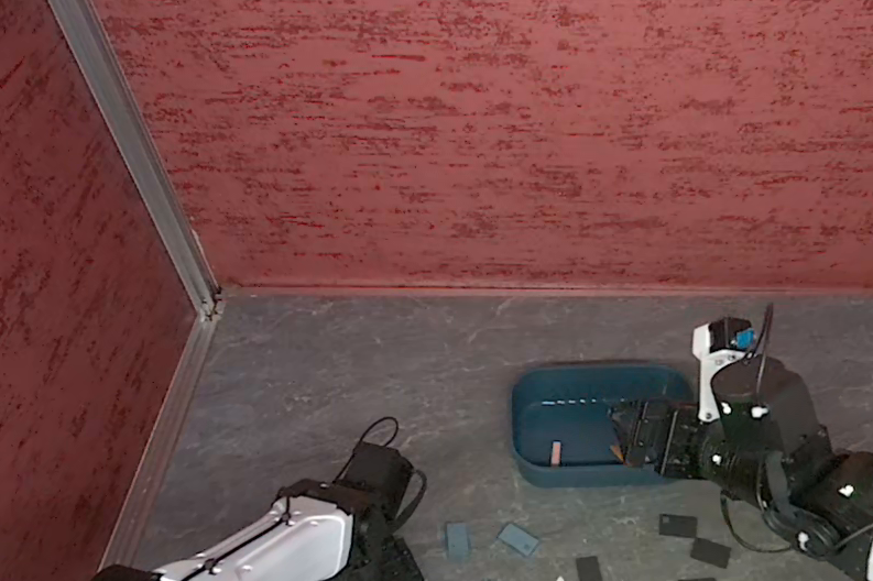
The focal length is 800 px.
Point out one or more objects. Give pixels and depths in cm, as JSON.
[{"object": "black eraser", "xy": [588, 568], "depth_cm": 94.8}, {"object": "blue eraser tilted top", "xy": [516, 537], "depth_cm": 96.9}]
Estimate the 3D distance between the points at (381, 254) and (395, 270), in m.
0.039
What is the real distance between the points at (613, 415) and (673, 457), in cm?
9.3
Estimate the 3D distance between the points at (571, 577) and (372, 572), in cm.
26.6
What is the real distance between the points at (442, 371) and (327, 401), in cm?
16.3
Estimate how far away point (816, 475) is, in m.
0.604
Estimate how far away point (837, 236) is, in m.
1.171
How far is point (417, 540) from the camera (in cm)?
97.1
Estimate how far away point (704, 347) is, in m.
0.713
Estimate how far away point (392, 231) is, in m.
1.173
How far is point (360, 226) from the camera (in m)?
1.169
